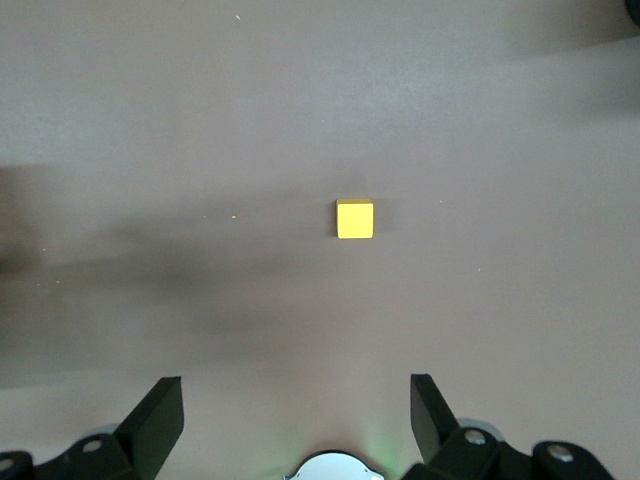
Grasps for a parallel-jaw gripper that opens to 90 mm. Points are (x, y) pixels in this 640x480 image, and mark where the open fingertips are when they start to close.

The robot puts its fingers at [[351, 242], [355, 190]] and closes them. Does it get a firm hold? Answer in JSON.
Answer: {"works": true}

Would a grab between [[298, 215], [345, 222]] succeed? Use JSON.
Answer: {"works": false, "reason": "finger_hits_object"}

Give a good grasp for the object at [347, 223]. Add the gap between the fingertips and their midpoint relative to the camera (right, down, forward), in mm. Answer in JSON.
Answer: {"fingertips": [[331, 216], [376, 216]], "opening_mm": 67, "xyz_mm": [46, -37, 572]}

